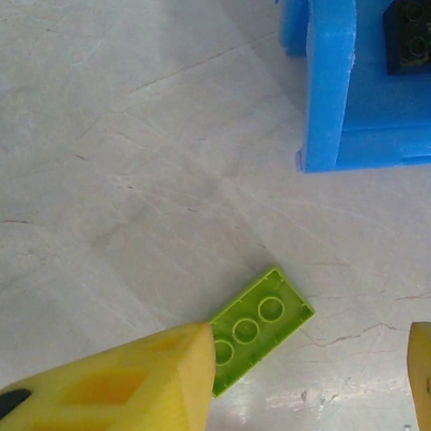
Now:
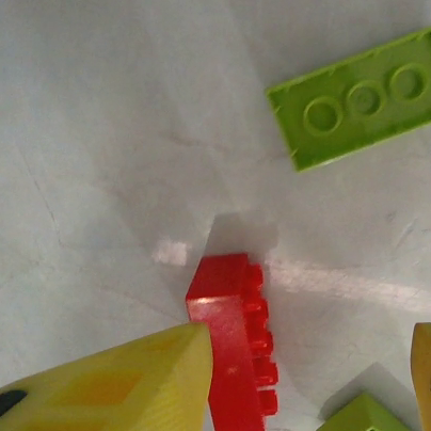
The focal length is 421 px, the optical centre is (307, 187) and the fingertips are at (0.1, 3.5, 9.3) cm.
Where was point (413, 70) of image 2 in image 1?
[271, 299]
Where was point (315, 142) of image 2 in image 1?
[223, 370]
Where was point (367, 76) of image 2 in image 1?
[241, 314]
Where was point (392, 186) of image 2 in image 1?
[295, 373]
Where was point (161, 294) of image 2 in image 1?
out of view
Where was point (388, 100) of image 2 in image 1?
[262, 324]
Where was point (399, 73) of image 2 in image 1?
[261, 305]
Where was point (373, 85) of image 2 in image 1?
[248, 319]
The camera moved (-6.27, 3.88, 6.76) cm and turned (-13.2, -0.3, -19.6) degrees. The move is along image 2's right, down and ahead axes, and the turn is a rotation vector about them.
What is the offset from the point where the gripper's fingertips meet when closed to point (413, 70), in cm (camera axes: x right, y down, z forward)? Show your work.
Same point in image 1: (271, 299)
Lens distortion: small
Corrected for the turn = (271, 299) rotated by (13.2, 0.3, 19.6) degrees = (256, 184)
Disparity in x = 256 − 413 = -157 px
Pixels from centre = 256 − 307 = -51 px
Depth = (focal length × move right − pixels from centre × move ahead) / disparity = (421 × (-6.27) − (-51) × 6.76) / (-157) = (-2639.67 − (-344.76)) / (-157) = -2294.91 / (-157) = 14.6 cm
Right of the camera = (x − centre x) × depth / focal length = (413 − 307) × 14.6 / 421 = 3.7 cm
Down from the camera = (y − centre y) × depth / focal length = (70 − 187) × 14.6 / 421 = -4.1 cm
Offset = (right, down, depth) − fingertips = (3.7, -4.1, 14.6) − (0.1, 3.5, 9.3) = (3.6, -7.6, 5.3) cm
Would closing now pinch that exact spot? no
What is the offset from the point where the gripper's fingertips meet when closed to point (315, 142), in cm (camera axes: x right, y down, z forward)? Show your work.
Same point in image 1: (223, 370)
Lens distortion: small
Corrected for the turn = (223, 370) rotated by (13.2, 0.3, 19.6) degrees = (193, 230)
Disparity in x = 193 − 315 = -122 px
Pixels from centre = 193 − 307 = -114 px
Depth = (focal length × move right − pixels from centre × move ahead) / disparity = (421 × (-6.27) − (-114) × 6.76) / (-122) = (-2639.67 − (-770.64)) / (-122) = -1869.03 / (-122) = 15.3 cm
Right of the camera = (x − centre x) × depth / focal length = (315 − 307) × 15.3 / 421 = 0.3 cm
Down from the camera = (y − centre y) × depth / focal length = (142 − 187) × 15.3 / 421 = -1.6 cm
Offset = (right, down, depth) − fingertips = (0.3, -1.6, 15.3) − (0.1, 3.5, 9.3) = (0.2, -5.1, 6.0) cm
Would closing now pinch that exact spot? no
